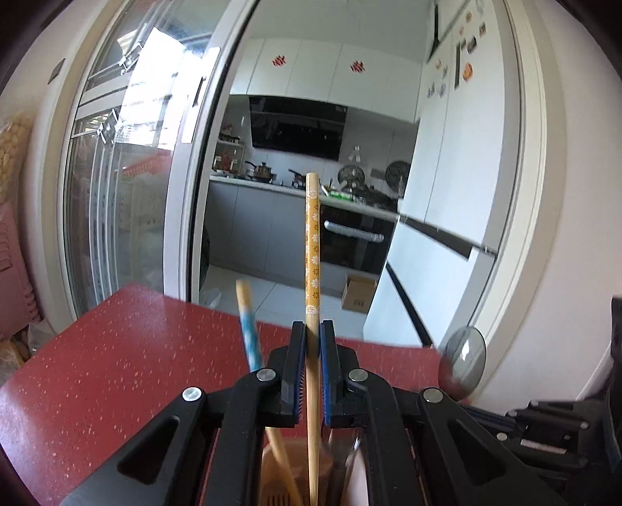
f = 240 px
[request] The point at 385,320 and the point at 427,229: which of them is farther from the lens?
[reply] the point at 385,320
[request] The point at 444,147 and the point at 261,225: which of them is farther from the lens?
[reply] the point at 261,225
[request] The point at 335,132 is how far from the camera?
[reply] 187 cm
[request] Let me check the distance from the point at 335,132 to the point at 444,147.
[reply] 141 cm
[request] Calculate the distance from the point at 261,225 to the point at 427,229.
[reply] 130 cm
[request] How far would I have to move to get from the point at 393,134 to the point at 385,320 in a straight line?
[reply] 173 cm
